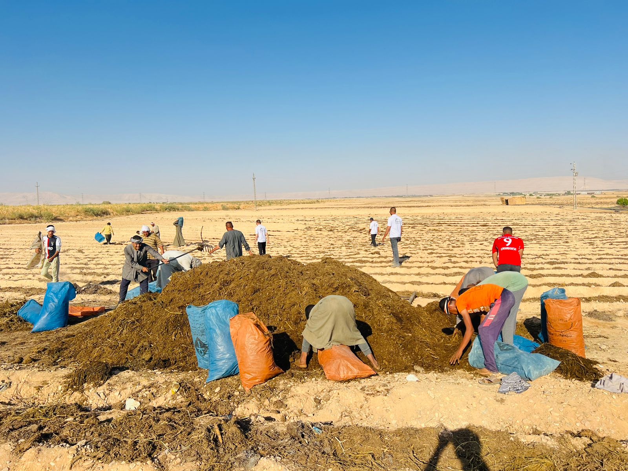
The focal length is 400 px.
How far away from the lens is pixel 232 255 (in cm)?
1020

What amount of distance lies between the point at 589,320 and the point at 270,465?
6490 millimetres

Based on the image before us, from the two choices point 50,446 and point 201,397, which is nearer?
point 50,446

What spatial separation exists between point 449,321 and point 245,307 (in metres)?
3.19

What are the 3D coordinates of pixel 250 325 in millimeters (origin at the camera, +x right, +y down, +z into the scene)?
(-735, 1034, 4668)

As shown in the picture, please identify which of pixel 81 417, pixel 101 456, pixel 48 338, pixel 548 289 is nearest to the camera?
pixel 101 456

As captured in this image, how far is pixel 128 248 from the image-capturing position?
7.89 metres

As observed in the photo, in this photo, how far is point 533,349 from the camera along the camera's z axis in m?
5.23

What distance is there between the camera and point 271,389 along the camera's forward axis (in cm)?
468

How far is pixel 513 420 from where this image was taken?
4043mm

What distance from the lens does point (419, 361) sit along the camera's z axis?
5.31m

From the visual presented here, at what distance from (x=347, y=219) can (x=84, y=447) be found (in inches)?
1275

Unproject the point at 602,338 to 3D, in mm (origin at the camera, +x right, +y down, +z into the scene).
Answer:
(4492, 1597, 6301)

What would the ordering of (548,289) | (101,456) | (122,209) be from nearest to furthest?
(101,456) → (548,289) → (122,209)

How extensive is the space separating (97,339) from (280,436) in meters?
3.40

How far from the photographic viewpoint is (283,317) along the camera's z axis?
19.7ft

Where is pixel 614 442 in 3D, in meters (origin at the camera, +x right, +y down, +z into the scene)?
(2.77, 1.91, 3.72)

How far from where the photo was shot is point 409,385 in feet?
15.1

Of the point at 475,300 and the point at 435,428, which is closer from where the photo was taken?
the point at 435,428

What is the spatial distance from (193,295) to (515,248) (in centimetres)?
530

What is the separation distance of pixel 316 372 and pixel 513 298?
98.8 inches

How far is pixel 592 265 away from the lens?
12.0 metres

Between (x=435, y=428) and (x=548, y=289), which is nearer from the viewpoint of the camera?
(x=435, y=428)
